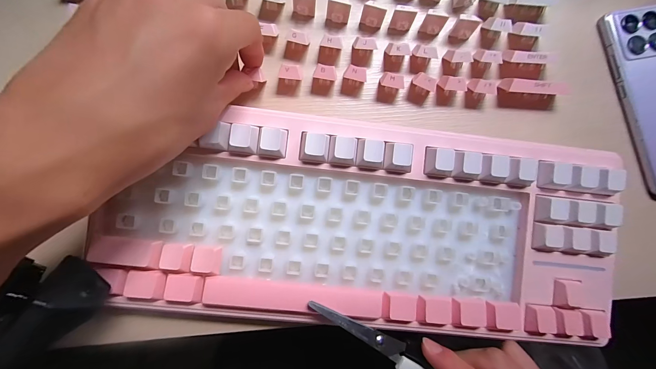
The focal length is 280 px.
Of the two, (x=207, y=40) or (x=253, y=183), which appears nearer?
(x=207, y=40)

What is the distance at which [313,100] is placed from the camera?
22.0 centimetres

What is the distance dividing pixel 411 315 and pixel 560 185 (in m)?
0.136

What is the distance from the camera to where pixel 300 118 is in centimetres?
19.4

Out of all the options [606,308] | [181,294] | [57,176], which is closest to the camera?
[57,176]

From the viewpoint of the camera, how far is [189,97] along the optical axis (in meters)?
0.128

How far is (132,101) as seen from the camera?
0.112m

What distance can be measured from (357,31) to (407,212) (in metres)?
0.152

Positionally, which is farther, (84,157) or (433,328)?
(433,328)

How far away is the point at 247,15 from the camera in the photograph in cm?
15.8

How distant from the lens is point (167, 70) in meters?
0.117

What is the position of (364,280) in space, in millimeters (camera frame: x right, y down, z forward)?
(25, 66, 193)

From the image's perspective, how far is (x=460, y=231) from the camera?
0.650ft

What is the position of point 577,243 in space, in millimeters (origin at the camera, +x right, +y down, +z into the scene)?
(168, 40, 187)

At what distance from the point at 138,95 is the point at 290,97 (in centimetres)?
12.0

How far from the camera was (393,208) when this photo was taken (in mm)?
194

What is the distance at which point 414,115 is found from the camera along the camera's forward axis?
0.225m

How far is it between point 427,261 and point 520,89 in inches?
5.96

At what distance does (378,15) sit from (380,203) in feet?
0.481

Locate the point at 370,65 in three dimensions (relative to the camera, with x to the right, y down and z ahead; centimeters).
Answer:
(3.4, -9.7, 22.7)

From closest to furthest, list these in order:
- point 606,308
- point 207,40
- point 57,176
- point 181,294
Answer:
point 57,176, point 207,40, point 181,294, point 606,308

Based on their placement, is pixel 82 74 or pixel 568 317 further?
pixel 568 317

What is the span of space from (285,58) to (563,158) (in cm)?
21.3
